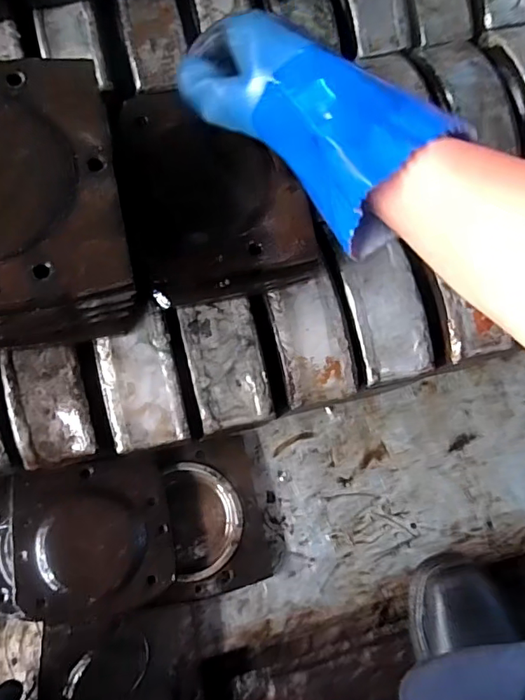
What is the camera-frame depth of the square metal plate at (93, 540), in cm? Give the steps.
Opposite edges: (96, 461), (95, 619)
True span across the line of sight ≈ 15.9 cm
Span in pixels = √((96 - 95)² + (619 - 461)²) = 158 px
Focal length ≈ 500 px
Depth = focal length · true span / span in pixels = 500 · 15.9 / 158 = 50.3 cm
